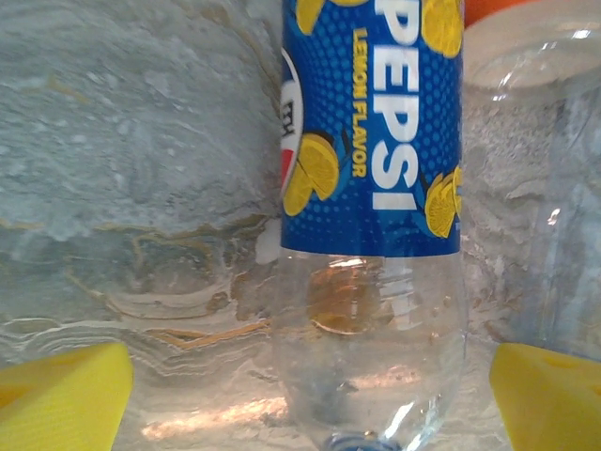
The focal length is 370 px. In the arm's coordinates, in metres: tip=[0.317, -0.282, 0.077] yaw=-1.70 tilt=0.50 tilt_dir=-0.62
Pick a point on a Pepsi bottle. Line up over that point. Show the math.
Pepsi bottle: pixel (371, 141)
Going straight down, the gripper lands at: (276, 313)
Offset right in the image ≈ 0.016 m
Offset up in the image ≈ 0.056 m
Image right, in the arm's axes = (cos(yaw), sin(yaw)) = (cos(-1.70), sin(-1.70)) = (-0.129, -0.992)
Image up, in the arm's axes = (-sin(yaw), cos(yaw)) = (0.992, -0.129)
Move = offset right × image right + offset up × image up = 0.016 × (-0.129, -0.992) + 0.056 × (0.992, -0.129) = (0.053, -0.023) m
Target = tip + move = (0.317, -0.282) + (0.053, -0.023) = (0.370, -0.305) m
Length of the move = √(0.053² + (-0.023)²) = 0.058 m
Already lined up (within 0.02 m)? 0.058 ≥ 0.02, so no
